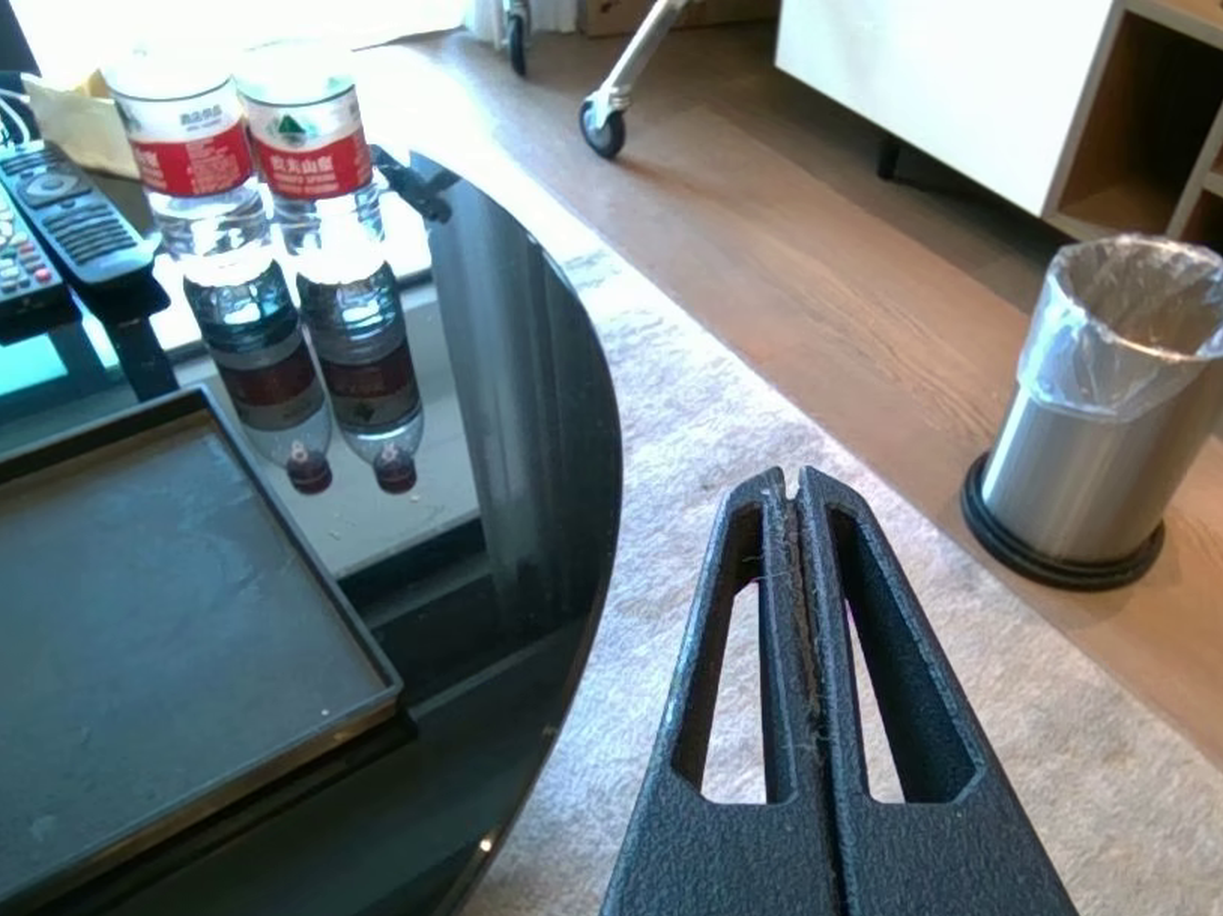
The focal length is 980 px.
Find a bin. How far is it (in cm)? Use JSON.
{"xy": [1157, 320], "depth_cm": 99.6}
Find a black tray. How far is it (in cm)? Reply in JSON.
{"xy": [62, 650], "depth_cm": 42.4}
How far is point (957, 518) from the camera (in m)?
1.13
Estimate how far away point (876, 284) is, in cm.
145.0
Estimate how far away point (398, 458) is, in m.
0.52
